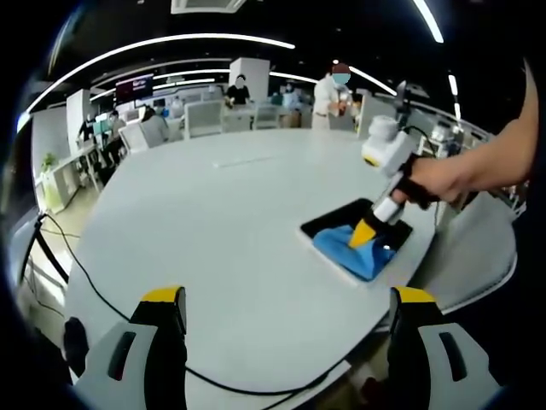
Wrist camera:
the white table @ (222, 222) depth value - 13 inches
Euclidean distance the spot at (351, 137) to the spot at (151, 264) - 59 inches
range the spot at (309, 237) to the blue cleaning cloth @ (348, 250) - 3 inches
